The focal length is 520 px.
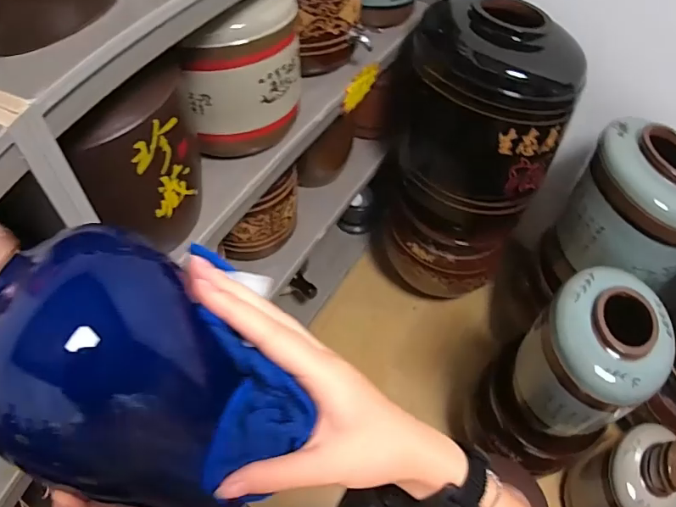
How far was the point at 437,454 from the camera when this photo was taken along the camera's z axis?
0.273 metres

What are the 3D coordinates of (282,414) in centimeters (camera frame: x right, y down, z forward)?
(-2.7, 7.7, 24.2)

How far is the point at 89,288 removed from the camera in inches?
9.10

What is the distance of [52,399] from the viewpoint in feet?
0.697

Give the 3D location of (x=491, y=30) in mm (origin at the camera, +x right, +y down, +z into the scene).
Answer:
(326, -489, 1017)

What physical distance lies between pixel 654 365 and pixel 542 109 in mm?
569

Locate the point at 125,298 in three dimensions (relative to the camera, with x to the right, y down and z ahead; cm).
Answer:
(-10.4, 2.0, 24.1)

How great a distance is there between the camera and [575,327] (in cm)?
84.2

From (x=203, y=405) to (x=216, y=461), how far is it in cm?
3.5

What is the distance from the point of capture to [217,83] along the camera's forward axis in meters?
0.765

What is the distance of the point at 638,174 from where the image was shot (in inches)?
38.27

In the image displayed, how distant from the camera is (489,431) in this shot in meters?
1.171

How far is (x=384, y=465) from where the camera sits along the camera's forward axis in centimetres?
25.9

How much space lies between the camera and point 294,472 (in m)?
0.241
